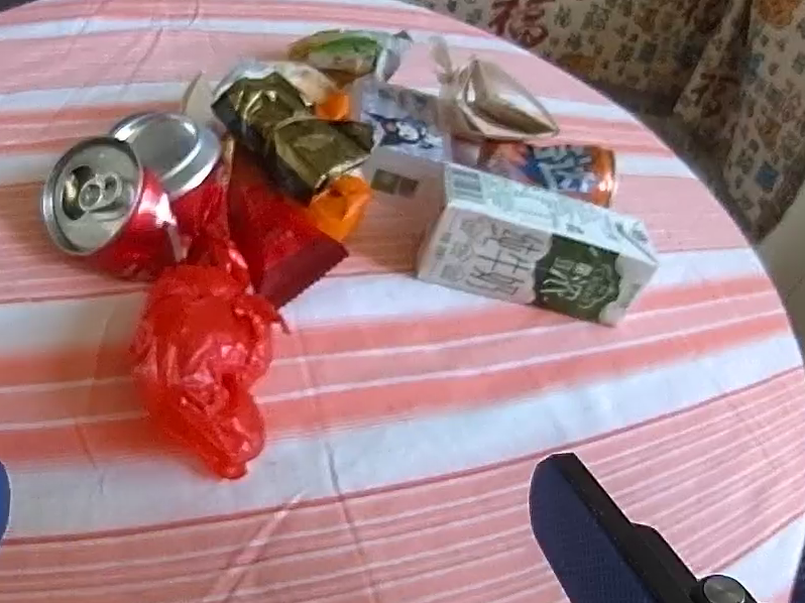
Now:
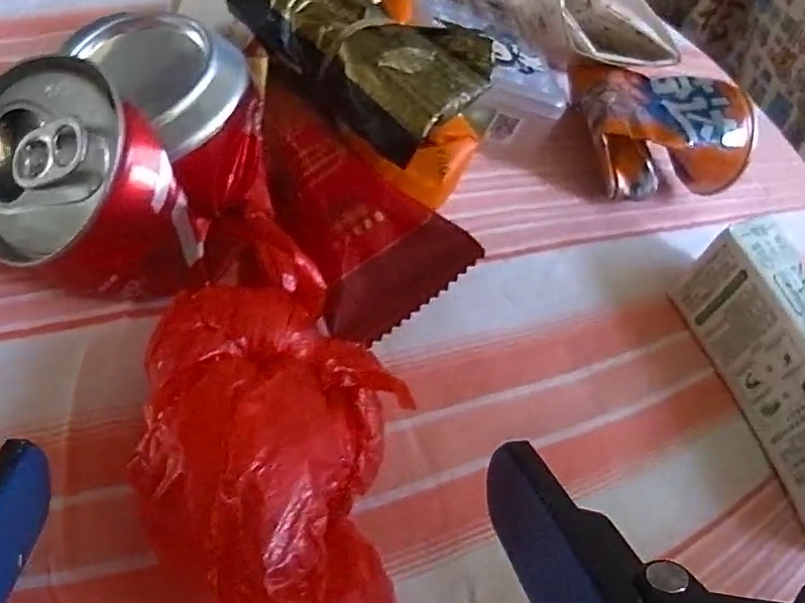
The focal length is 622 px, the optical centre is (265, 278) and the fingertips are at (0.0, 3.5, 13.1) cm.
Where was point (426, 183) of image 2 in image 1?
[329, 218]
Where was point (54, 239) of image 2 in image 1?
[99, 241]
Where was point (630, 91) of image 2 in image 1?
[512, 157]
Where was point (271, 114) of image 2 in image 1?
[235, 176]
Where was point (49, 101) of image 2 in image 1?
[101, 162]
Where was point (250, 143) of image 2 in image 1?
[219, 192]
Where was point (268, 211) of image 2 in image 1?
[225, 231]
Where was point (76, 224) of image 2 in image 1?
[111, 233]
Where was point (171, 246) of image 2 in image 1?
[167, 249]
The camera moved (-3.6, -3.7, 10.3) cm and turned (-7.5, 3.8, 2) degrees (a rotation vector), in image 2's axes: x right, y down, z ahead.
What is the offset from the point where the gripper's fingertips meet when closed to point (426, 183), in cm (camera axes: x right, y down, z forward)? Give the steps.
Same point in image 1: (329, 218)
Lens distortion: small
Without the rotation = (329, 218) rotated by (7.5, -3.8, -2) degrees = (285, 133)
Shift in x = 285 - 426 = -141 px
Pixels from centre = 285 - 265 = 20 px
Depth = (focal length × move right - pixels from centre × move ahead) / shift = (622 × (-3.6) - 20 × 10.3) / (-141) = (-2239.2 - 206) / (-141) = -2445.2 / (-141) = 17.3 cm
Right of the camera ≈ 4.6 cm
Down from the camera ≈ -2.8 cm
From the fingertips = (right, down, depth) - fingertips = (4.6, -2.8, 17.3) - (0.0, 3.5, 13.1) = (4.6, -6.3, 4.2) cm
Would the fingertips close on that exact spot? no
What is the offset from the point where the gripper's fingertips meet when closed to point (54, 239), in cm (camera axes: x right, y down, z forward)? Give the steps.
Same point in image 1: (99, 241)
Lens distortion: small
Without the rotation = (99, 241) rotated by (7.5, -3.8, -2) degrees = (48, 163)
Shift in y = 163 - 239 = -76 px
Pixels from centre = 163 - 278 = -115 px
Depth = (focal length × move down - pixels from centre × move ahead) / shift = (622 × (-3.7) - (-115) × 10.3) / (-76) = (-2301.4 - (-1184.5)) / (-76) = -1116.9 / (-76) = 14.7 cm
Right of the camera ≈ -5.2 cm
Down from the camera ≈ -1.0 cm
From the fingertips = (right, down, depth) - fingertips = (-5.2, -1.0, 14.7) - (0.0, 3.5, 13.1) = (-5.2, -4.5, 1.6) cm
Would the fingertips close on that exact spot? no
